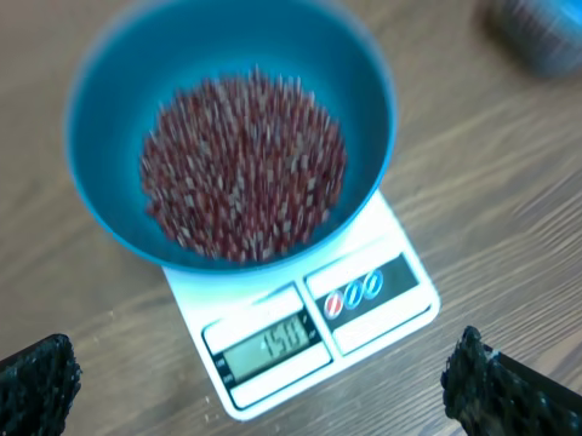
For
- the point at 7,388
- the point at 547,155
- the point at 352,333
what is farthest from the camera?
the point at 547,155

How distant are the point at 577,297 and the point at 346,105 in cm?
20.6

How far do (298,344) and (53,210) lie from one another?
0.688 feet

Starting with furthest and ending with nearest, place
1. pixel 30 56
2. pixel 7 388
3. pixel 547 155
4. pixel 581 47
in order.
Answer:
pixel 30 56 → pixel 547 155 → pixel 581 47 → pixel 7 388

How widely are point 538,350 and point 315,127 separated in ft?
0.683

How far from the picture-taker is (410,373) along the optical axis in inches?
10.32

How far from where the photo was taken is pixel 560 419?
0.065 meters

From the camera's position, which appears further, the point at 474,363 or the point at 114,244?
the point at 114,244

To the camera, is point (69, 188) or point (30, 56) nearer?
point (69, 188)

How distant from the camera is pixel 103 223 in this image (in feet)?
0.597

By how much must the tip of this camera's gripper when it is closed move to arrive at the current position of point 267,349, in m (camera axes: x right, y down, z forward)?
(-0.009, 0.049, 0.153)

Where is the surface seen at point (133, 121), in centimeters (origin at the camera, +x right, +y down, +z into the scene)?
(-10.1, -6.2, 24.6)

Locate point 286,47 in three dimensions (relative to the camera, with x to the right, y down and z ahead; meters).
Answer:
(-0.003, -0.109, 0.251)

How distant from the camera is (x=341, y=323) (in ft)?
0.831

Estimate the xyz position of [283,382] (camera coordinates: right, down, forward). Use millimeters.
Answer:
(-5, 102, 244)

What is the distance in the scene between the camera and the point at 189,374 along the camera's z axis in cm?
25.9

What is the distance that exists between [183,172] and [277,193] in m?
0.059

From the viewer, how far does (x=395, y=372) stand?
262 millimetres

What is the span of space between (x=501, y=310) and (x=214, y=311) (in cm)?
19.4

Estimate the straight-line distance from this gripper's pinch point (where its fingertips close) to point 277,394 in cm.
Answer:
16.7

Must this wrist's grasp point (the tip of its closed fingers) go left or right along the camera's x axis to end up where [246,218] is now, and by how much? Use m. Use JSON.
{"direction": "left", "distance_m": 0.020}

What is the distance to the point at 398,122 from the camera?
0.314 metres

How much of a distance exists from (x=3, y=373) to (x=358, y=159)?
0.651 feet

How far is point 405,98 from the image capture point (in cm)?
32.0

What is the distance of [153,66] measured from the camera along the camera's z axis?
242 millimetres

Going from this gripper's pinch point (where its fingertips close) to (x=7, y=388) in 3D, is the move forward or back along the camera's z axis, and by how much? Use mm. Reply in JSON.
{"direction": "back", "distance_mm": 26}

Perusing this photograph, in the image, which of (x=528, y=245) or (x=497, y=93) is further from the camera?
(x=497, y=93)
